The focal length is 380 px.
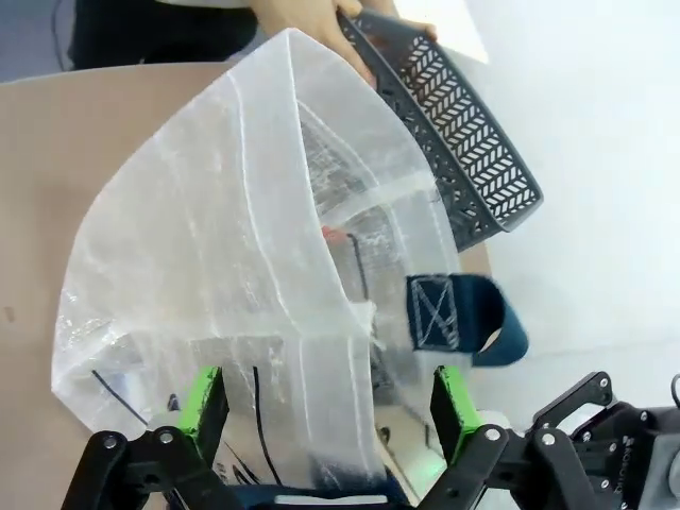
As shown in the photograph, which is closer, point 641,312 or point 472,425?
point 472,425

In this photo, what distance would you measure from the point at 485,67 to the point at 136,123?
1.214 metres

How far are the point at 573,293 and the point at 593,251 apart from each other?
0.181 m

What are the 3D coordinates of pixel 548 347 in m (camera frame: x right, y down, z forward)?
(0.804, 0.291, 1.374)

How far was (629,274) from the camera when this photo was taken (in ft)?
3.575

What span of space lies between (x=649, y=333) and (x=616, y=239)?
38.3cm

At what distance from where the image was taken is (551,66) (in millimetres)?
1007

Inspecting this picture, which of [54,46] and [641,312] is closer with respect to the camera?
[54,46]

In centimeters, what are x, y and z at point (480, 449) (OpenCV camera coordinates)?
(3.5, 4.6, 9.0)

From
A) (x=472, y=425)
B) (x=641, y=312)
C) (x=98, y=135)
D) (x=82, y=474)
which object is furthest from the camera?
(x=641, y=312)

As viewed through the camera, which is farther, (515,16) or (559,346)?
(559,346)

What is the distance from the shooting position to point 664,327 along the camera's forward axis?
1.045 m

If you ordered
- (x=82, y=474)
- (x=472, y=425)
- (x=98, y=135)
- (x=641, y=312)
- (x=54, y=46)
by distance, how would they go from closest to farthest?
(x=82, y=474) → (x=472, y=425) → (x=98, y=135) → (x=54, y=46) → (x=641, y=312)

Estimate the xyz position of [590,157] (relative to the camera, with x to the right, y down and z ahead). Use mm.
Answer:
(798, -386, 1050)

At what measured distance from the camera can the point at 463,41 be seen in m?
0.842

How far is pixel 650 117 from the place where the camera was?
870 mm

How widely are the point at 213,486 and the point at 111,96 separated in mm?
362

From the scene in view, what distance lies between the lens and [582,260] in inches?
46.62

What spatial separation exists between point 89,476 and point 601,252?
1.425 m

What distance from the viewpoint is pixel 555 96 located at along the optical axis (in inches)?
41.08

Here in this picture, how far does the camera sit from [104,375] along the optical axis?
9.14 inches

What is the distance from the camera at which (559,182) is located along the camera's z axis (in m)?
1.144

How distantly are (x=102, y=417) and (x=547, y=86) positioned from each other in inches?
54.25
